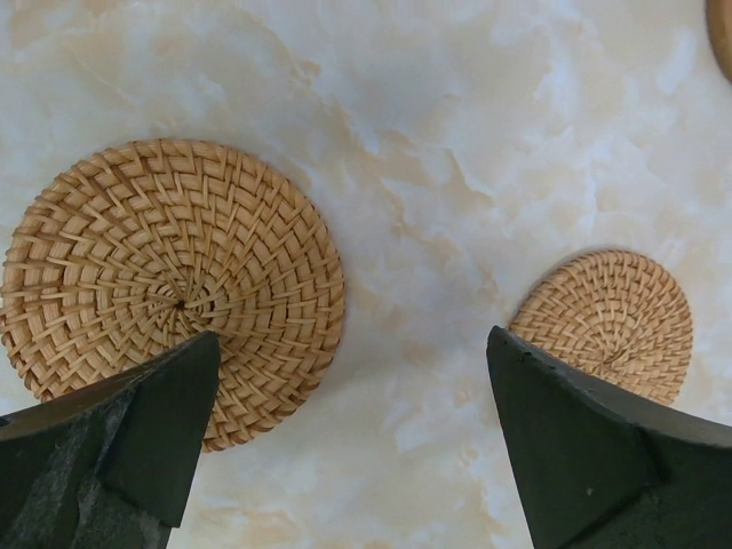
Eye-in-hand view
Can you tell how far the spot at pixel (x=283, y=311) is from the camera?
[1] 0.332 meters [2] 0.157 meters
[2] 0.157 meters
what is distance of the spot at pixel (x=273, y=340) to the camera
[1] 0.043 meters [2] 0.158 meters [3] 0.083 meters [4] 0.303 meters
[2] 0.158 meters
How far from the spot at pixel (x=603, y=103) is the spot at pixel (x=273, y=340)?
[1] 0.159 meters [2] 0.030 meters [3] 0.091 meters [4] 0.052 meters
[1] 0.159 meters
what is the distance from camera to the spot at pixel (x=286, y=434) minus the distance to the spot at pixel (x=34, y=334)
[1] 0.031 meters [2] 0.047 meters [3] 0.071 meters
[1] 0.031 meters
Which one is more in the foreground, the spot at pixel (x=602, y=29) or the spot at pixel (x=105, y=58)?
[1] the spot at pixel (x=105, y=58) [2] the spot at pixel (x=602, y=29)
[1] the spot at pixel (x=105, y=58)
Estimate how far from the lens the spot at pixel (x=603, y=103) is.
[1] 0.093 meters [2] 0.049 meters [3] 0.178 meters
[3] 0.178 meters
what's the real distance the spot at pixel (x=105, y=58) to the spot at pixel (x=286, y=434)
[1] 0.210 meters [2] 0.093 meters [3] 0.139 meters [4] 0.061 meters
[3] 0.139 meters
